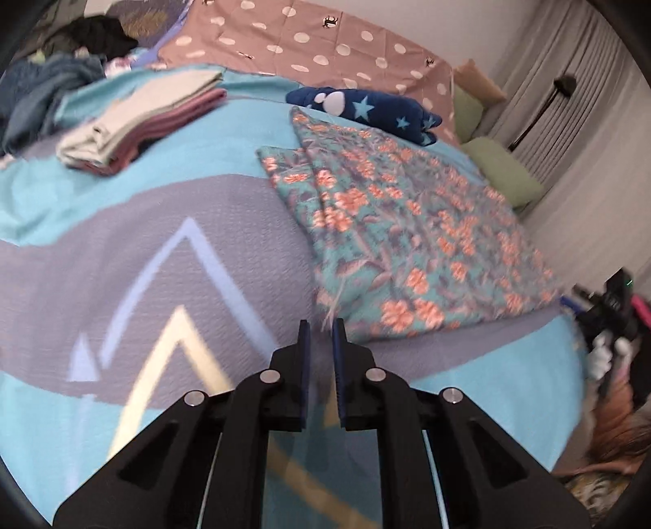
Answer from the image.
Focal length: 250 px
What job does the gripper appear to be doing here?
Folding or sorting laundry
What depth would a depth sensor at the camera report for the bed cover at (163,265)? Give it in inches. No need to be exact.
5in
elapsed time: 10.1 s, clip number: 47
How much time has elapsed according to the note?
10.1 s
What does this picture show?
A black two-fingered gripper is held over a bed with a blue and grey patterned cover, with a floral cloth and several folded or piled garments lying on it.
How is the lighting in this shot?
Soft and fairly even indoor light
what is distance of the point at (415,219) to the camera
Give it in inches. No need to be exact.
8in
